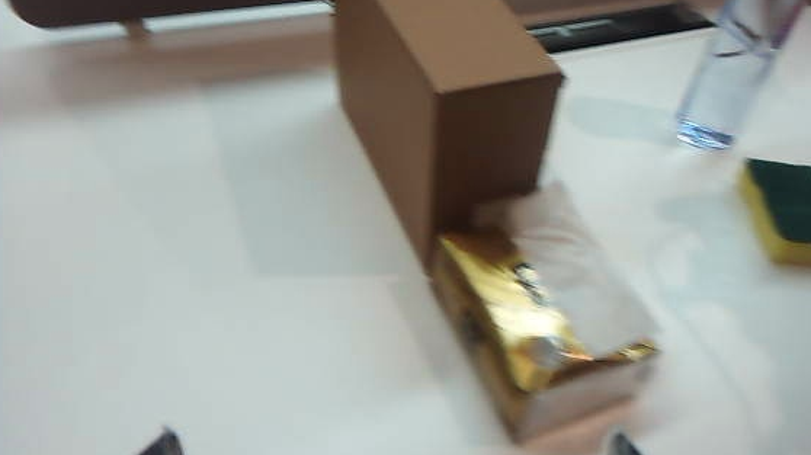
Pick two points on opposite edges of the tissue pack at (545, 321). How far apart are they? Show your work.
Actual size ≈ 13.6 cm
Edge pixels: (497, 230), (594, 411)
Apparent size = sqrt((594 - 497)^2 + (411 - 230)^2) = 205 px
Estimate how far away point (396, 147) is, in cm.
50.3
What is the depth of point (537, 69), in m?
0.420
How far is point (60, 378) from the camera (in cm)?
42.0
